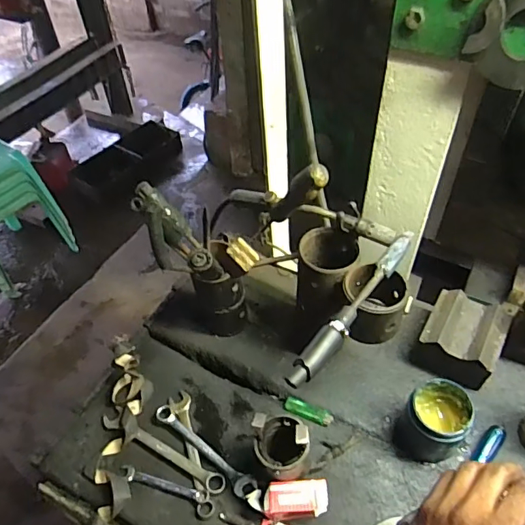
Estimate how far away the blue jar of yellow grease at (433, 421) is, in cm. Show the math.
Opposite edges: (433, 380), (433, 463)
Actual size parallel to the image plane ≈ 12.4 cm
Apparent size = 463 - 380 = 83 px
Focal length ≈ 480 px
Depth = focal length * actual size / apparent size = 480 * 12.4 / 83 = 71.7 cm
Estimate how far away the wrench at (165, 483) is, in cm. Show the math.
Opposite edges: (124, 473), (210, 501)
Actual size parallel to the image plane ≈ 13.5 cm
Apparent size = sqrt((210 - 124)^2 + (501 - 473)^2) = 90 px
Depth = focal length * actual size / apparent size = 480 * 13.5 / 90 = 72.0 cm
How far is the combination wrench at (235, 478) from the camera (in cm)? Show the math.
Opposite edges: (155, 412), (261, 504)
Actual size parallel to the image plane ≈ 21.6 cm
Apparent size = sqrt((261 - 155)^2 + (504 - 412)^2) = 140 px
Depth = focal length * actual size / apparent size = 480 * 21.6 / 140 = 74.1 cm
